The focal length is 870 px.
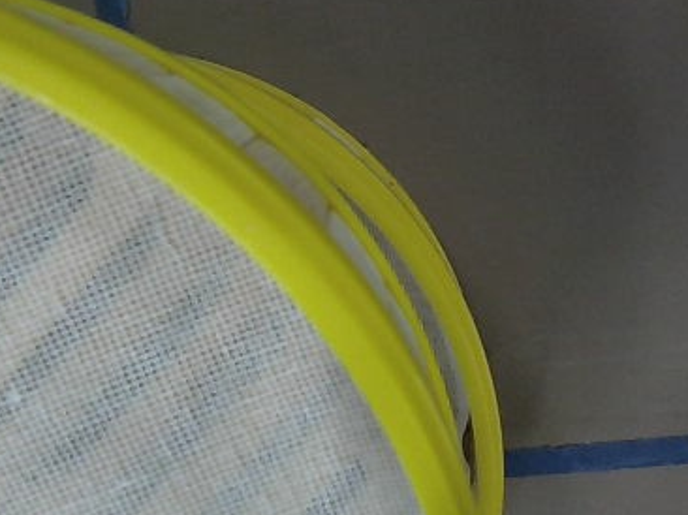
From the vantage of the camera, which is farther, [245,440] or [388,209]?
[388,209]

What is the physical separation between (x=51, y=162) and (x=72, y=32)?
0.035 metres

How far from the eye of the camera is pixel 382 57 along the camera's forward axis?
259 millimetres

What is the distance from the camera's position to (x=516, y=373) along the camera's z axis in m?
0.273

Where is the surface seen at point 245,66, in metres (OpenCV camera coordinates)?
(-0.029, -0.056, 0.262)

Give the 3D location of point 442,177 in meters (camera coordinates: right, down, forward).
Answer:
(0.030, -0.024, 0.264)

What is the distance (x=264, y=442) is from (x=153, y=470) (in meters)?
0.022

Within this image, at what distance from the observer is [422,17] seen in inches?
10.12

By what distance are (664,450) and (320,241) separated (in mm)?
199

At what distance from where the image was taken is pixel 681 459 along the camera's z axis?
27.6cm

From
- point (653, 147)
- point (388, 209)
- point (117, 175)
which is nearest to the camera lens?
point (117, 175)

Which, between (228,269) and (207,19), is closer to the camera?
(228,269)

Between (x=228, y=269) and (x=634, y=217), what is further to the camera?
(x=634, y=217)

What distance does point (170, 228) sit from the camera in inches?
5.96

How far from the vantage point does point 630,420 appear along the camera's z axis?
274mm

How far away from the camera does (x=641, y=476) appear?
0.277m

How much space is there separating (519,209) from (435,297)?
0.062 m

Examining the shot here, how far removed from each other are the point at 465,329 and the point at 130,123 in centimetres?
15.6

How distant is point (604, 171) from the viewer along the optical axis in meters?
0.262

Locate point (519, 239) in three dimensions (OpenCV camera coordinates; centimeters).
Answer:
(5.4, -0.6, 26.6)

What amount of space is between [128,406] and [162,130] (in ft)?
0.212

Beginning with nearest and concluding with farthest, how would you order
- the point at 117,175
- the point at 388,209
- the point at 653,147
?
1. the point at 117,175
2. the point at 388,209
3. the point at 653,147

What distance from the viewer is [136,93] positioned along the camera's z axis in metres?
0.115
